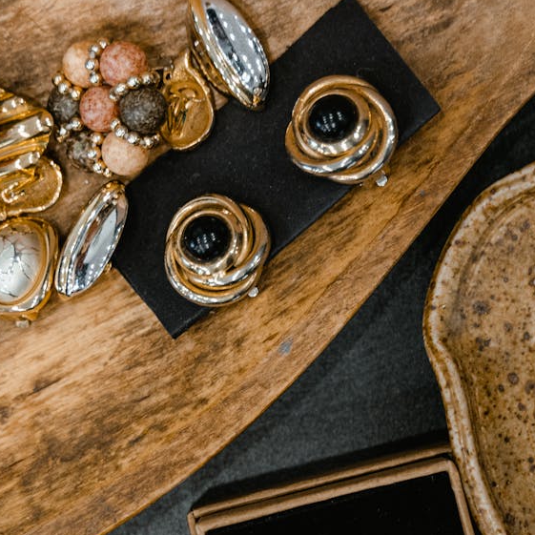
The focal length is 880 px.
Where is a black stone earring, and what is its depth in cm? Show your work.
Pixel: (341, 131)
Edge pixels: (298, 99), (385, 162)
Size in pixels = √((385 - 298)² + (162 - 99)²) = 107 px
Real size ≈ 2.2 cm
Distance from the camera = focal length · real size / size in pixels = 880 · 2.2 / 107 = 18.1 cm
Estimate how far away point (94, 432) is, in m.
0.195
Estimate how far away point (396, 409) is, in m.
0.237
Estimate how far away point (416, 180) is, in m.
0.186
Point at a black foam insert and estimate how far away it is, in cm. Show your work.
Pixel: (263, 154)
Edge pixels: (127, 278), (385, 42)
Size in pixels = √((385 - 127)² + (278 - 42)²) = 350 px
Real size ≈ 7.5 cm
Distance from the camera = focal length · real size / size in pixels = 880 · 7.5 / 350 = 18.9 cm
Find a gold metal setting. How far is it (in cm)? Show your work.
Pixel: (224, 266)
Edge pixels: (197, 304), (236, 201)
Size in pixels = √((236 - 197)² + (304 - 201)²) = 110 px
Real size ≈ 2.3 cm
Distance from the camera = focal length · real size / size in pixels = 880 · 2.3 / 110 = 18.4 cm
